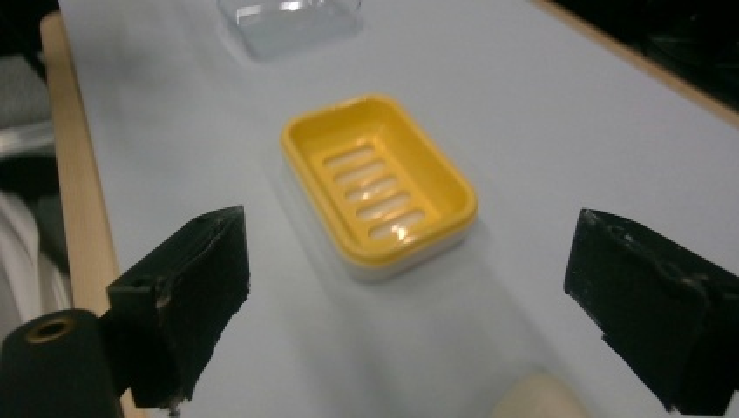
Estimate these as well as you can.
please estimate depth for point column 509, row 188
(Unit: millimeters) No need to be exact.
~288 mm
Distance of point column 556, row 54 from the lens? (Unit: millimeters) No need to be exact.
~403 mm
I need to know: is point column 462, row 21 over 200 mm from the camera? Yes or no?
Yes
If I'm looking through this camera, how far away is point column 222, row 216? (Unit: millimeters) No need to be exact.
~79 mm
